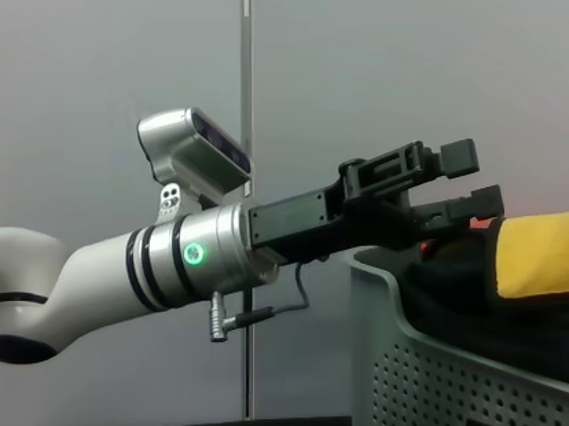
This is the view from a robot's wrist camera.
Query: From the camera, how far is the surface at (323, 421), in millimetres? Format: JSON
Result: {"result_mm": 778}
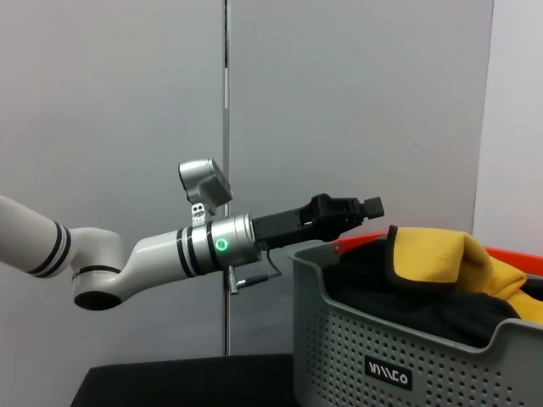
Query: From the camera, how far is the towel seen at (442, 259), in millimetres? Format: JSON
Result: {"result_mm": 515}
